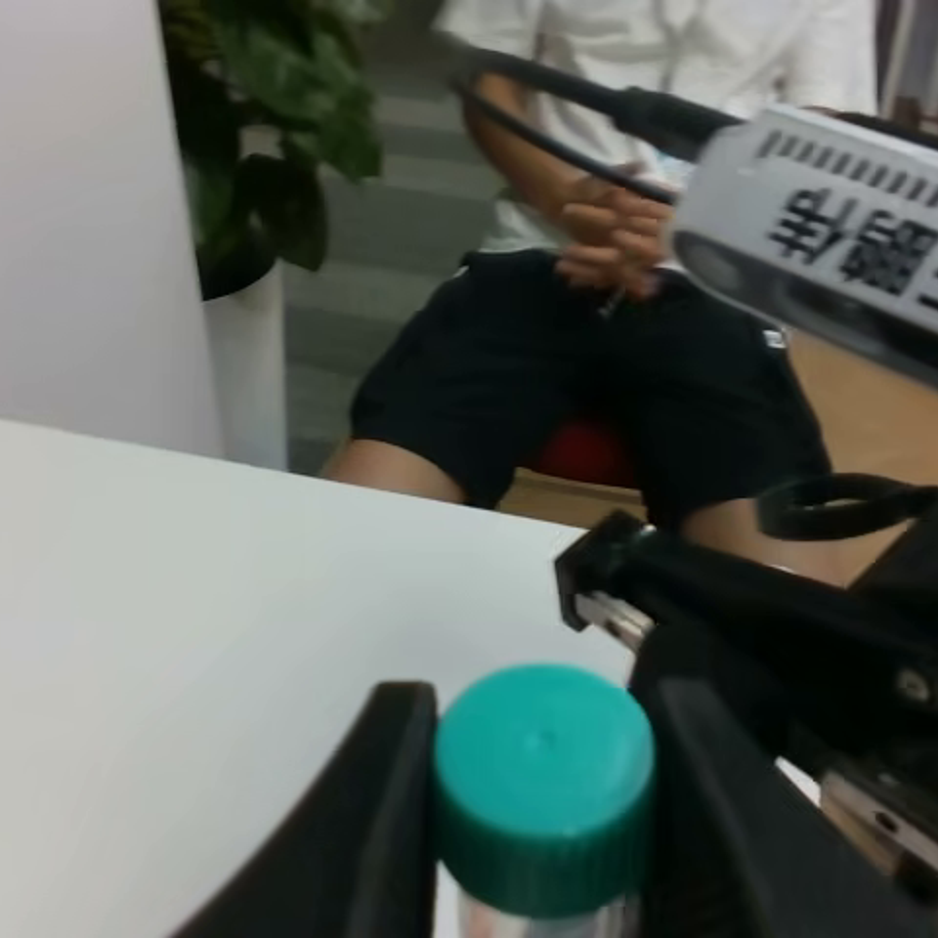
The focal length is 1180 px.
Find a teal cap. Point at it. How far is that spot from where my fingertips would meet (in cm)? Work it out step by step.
Where the fingertips would meet: at (544, 764), depth ≈ 12.4 cm
Teal cap: at (546, 757), depth ≈ 9.9 cm
Ahead = object depth − fingertip depth = 9.9 − 12.4 = -2.5 cm
Right of the fingertips ≈ -0.1 cm
Down from the fingertips ≈ -0.7 cm
Straight-line distance = √(ahead² + right² + down²) = √((-2.5)² + (-0.1)² + (-0.7)²) = 2.6 cm
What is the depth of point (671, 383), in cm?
108.2
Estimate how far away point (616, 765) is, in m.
0.103
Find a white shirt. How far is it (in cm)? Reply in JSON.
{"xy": [731, 57], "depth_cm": 113.0}
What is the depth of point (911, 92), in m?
3.473
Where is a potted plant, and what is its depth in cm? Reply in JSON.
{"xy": [272, 98], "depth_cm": 117.1}
